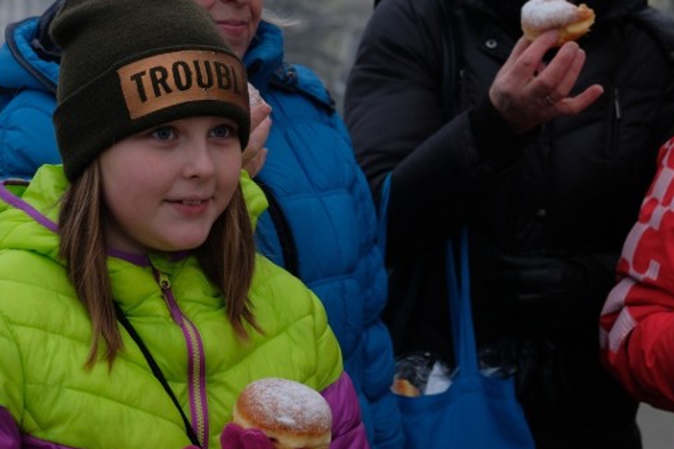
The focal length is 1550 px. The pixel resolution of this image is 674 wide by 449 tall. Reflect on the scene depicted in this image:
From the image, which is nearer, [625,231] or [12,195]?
[12,195]

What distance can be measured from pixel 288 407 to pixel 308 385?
29cm

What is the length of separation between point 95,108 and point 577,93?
1294 millimetres

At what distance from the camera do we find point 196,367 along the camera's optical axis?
2.36 meters

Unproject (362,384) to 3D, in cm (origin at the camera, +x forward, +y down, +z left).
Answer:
(293, 30, -5)

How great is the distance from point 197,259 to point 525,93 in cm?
79

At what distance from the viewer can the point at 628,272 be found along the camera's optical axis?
3.02 meters

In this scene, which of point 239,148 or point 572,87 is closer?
point 239,148

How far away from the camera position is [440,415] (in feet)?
10.2

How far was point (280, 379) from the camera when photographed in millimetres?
2302

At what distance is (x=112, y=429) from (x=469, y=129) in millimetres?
1075

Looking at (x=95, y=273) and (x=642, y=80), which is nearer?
(x=95, y=273)

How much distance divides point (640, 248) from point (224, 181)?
0.96 m

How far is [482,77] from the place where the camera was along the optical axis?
10.7ft

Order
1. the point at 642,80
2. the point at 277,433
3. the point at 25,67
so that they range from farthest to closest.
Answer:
the point at 642,80 → the point at 25,67 → the point at 277,433

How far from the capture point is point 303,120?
292 centimetres

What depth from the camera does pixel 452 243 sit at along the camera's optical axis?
10.5 ft

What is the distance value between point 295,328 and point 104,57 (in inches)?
21.1

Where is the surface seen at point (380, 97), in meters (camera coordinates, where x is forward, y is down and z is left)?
(3.26, -0.27, -0.09)

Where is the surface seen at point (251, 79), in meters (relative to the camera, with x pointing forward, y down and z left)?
(2.88, -0.27, 0.16)

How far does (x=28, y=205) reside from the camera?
7.84 feet

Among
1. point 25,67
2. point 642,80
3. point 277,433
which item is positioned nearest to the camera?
point 277,433

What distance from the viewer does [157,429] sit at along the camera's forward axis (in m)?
2.30
